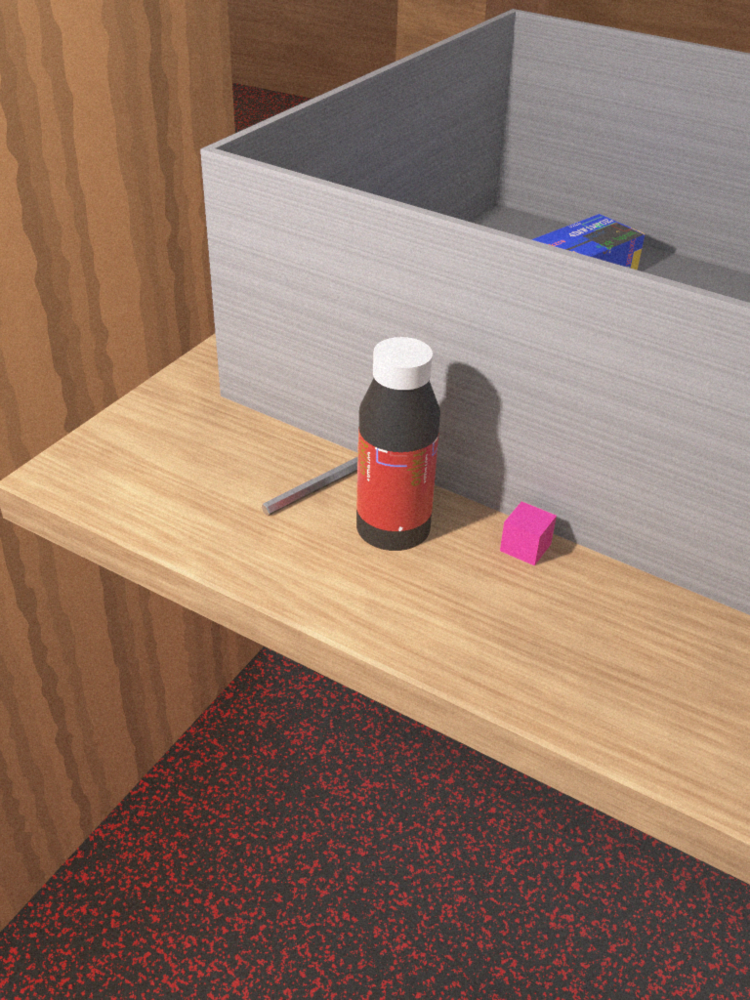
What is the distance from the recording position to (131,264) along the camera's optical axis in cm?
110.5

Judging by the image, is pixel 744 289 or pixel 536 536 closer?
pixel 536 536

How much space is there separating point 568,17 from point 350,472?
3276mm

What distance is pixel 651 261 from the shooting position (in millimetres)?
857

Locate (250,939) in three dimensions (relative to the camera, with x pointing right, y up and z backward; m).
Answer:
(-0.167, -0.591, -1.346)

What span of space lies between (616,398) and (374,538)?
154 mm

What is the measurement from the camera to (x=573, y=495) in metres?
0.56

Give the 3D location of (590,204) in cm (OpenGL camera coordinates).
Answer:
(19.1, 26.2, -88.8)

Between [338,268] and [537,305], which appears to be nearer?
[537,305]

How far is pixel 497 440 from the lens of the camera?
570mm

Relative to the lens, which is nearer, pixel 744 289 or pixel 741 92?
pixel 741 92

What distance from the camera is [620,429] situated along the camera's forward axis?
0.52m

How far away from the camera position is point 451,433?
586 mm

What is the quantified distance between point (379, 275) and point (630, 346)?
5.75 inches

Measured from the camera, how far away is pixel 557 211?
2.983 ft

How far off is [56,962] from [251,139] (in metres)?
1.14

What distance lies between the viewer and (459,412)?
57.5 centimetres
